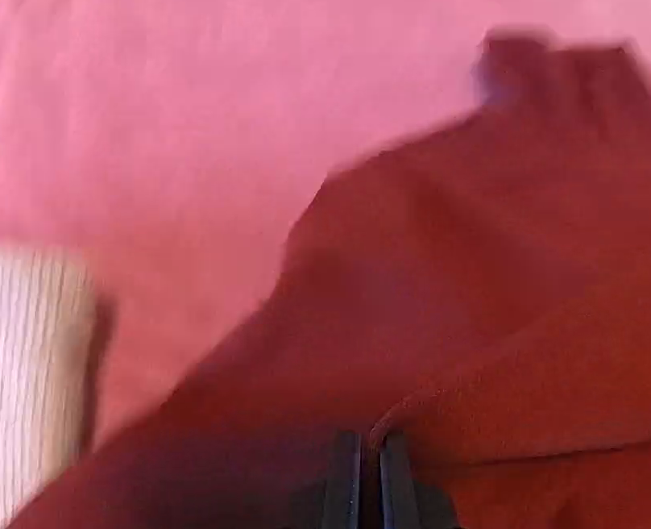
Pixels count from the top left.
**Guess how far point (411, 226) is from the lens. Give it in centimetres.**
The camera is 18.0 cm from point (411, 226).

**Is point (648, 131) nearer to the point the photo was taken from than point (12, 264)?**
no

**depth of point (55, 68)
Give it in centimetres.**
Close to 26.7 cm.

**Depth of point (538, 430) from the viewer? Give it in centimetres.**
13.9 cm, roughly.

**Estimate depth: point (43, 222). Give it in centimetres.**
Close to 20.3 cm.

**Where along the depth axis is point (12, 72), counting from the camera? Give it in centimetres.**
About 26.5 cm.

